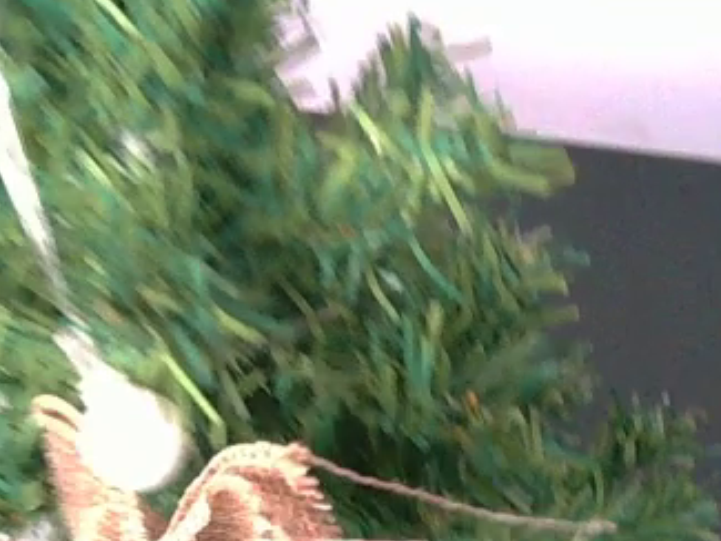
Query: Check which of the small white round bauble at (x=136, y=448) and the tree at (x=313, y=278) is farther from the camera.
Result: tree
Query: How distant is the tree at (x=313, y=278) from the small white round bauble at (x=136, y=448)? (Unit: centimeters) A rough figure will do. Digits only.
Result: 6
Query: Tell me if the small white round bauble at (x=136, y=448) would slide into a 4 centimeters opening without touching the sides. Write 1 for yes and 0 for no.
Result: 1
